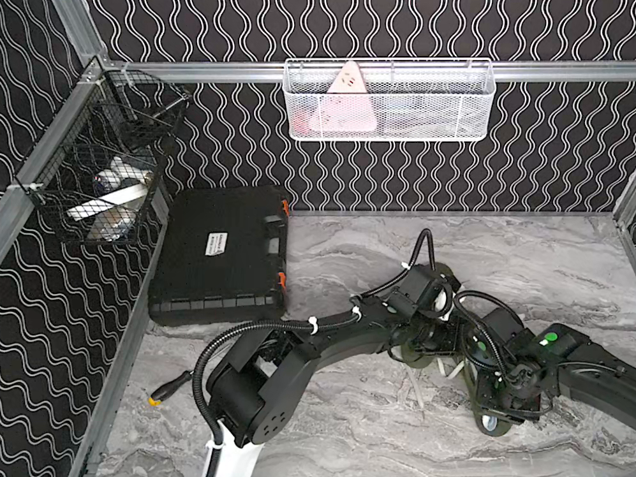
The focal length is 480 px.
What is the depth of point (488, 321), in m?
0.68
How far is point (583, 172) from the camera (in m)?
1.17
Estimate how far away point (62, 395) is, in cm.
84.9
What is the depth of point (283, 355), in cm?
57.3
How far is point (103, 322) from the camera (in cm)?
97.8
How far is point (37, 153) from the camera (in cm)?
76.4
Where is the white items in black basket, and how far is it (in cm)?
(119, 189), 76.1 cm
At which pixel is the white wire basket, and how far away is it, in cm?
(423, 106), 96.6 cm
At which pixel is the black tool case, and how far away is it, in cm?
(222, 255), 105.4 cm
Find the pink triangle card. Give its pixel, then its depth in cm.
(332, 112), 89.7 cm
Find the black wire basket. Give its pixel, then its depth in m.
(98, 174), 0.856 m
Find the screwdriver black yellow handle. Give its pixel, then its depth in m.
(164, 389), 0.915 m
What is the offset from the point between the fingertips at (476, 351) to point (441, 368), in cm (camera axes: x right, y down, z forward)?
-5.7, 4.3, 5.5
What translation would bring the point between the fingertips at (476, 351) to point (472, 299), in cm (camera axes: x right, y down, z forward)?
-2.0, -10.3, -6.1
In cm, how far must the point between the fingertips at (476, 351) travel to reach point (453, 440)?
16.7
